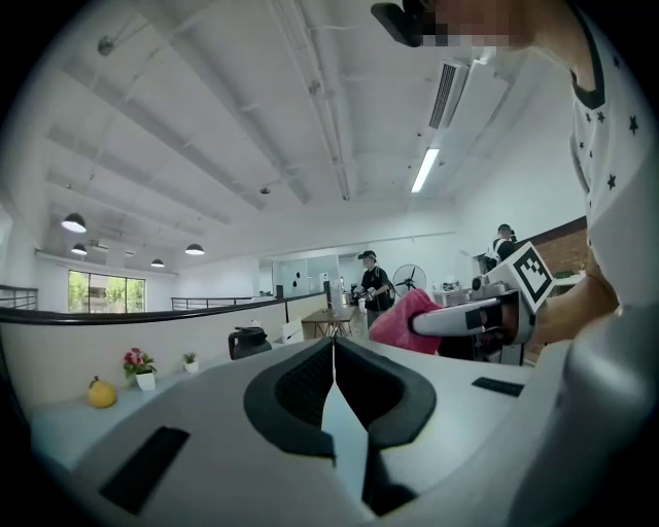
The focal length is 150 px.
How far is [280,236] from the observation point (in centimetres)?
447.7

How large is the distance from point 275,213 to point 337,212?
1963 mm

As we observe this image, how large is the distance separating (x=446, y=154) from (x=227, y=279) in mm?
6666

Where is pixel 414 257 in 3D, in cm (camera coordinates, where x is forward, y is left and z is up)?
(345.4, -200.6, 6.6)

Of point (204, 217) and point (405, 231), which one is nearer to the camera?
point (405, 231)

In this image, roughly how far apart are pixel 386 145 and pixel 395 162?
495 mm

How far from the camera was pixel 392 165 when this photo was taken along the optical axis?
113.06 inches

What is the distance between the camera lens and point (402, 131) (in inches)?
80.37

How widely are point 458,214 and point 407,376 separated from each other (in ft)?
15.632

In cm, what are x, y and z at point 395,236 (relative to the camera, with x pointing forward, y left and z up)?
(365.1, -161.8, 60.3)

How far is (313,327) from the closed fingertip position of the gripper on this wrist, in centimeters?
186.8

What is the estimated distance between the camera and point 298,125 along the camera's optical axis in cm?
203.7

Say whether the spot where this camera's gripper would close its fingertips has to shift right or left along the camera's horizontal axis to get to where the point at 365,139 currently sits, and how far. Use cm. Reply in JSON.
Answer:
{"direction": "right", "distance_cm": 60.3}

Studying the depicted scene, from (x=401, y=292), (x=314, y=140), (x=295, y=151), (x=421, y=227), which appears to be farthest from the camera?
(x=421, y=227)

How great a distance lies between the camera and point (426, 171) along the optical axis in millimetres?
2221

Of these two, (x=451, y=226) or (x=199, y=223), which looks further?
(x=199, y=223)

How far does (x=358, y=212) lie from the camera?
400.6 cm

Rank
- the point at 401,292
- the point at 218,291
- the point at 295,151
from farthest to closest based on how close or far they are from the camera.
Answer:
1. the point at 218,291
2. the point at 401,292
3. the point at 295,151

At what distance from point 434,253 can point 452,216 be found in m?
1.189

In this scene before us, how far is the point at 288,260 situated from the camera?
235.11 inches

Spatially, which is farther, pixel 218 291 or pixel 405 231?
pixel 218 291

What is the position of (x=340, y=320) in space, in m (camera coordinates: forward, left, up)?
(1.701, -0.114, -0.683)

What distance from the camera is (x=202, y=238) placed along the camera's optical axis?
507.7 centimetres

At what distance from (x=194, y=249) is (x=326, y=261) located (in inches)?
165.85

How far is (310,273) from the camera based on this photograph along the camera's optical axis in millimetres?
5733

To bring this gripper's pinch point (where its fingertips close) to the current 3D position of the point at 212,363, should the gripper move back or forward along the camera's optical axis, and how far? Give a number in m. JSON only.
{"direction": "forward", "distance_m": 0.459}

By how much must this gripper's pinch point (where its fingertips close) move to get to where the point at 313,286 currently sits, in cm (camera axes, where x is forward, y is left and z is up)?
(550.3, 61.8, -90.0)
